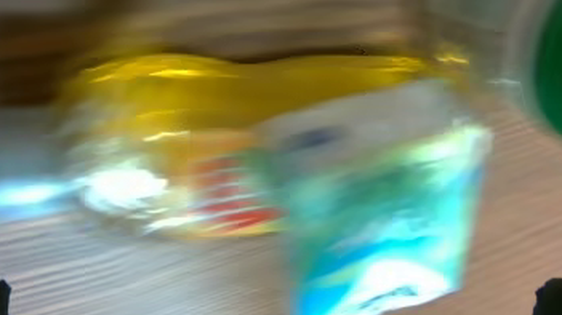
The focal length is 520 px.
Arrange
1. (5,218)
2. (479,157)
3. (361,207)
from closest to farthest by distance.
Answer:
(361,207) → (5,218) → (479,157)

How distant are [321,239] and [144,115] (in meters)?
0.059

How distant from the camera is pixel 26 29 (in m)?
0.150

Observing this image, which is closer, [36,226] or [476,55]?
[476,55]

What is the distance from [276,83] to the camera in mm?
169

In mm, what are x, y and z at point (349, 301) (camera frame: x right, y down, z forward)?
(20, 41, 151)

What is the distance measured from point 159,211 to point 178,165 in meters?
0.016

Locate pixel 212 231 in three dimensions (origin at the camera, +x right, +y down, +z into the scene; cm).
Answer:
(-2.1, 2.2, 15.9)

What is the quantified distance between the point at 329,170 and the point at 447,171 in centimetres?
3.3

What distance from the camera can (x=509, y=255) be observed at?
301 mm

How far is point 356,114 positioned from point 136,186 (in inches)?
2.47

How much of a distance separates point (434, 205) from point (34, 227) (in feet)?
0.449

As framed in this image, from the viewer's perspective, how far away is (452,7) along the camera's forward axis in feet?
0.529

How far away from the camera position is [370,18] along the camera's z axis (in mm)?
186

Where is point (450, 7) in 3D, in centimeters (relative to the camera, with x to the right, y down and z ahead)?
(5.4, -4.8, 16.2)

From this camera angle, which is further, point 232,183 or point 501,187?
point 501,187

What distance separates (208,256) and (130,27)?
4.12 inches

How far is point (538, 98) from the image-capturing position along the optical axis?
0.137 meters

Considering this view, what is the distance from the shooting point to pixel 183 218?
5.97 inches

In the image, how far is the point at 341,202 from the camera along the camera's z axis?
0.136 m

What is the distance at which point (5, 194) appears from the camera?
17.6 cm

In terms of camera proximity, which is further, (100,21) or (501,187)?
(501,187)

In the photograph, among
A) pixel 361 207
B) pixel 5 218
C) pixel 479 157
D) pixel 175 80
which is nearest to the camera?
pixel 361 207
